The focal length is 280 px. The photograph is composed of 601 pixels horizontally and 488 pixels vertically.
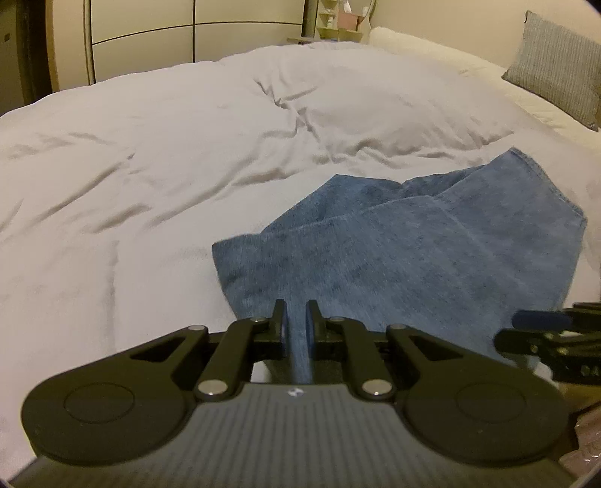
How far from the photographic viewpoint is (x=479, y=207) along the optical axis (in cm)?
26.7

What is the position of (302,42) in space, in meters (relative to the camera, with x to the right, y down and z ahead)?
(0.048, -1.454, 1.654)

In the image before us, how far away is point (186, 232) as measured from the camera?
252mm

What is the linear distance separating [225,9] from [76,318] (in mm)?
2243

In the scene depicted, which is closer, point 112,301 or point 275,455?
point 275,455

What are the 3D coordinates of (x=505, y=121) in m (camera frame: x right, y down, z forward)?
(0.572, -0.340, 0.562)

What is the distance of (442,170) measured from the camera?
1.299 feet

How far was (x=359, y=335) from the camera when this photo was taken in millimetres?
94

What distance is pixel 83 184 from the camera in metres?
0.312

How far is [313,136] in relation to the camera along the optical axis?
0.445 m

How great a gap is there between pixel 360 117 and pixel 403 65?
0.438m

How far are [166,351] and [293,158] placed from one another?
347 millimetres

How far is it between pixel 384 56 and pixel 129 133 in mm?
748

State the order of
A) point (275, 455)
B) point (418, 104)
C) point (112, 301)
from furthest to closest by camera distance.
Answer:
point (418, 104)
point (112, 301)
point (275, 455)

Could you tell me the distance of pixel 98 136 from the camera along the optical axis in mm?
416

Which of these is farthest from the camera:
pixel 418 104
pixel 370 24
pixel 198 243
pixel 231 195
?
pixel 370 24

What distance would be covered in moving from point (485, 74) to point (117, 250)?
125.0cm

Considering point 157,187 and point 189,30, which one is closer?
point 157,187

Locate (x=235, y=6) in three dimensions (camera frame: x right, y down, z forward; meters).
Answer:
(-0.439, -1.752, 1.496)

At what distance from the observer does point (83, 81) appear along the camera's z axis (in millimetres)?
1342

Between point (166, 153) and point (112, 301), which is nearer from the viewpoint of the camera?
point (112, 301)

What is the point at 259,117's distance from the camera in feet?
1.590

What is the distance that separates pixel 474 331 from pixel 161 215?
1.027 feet
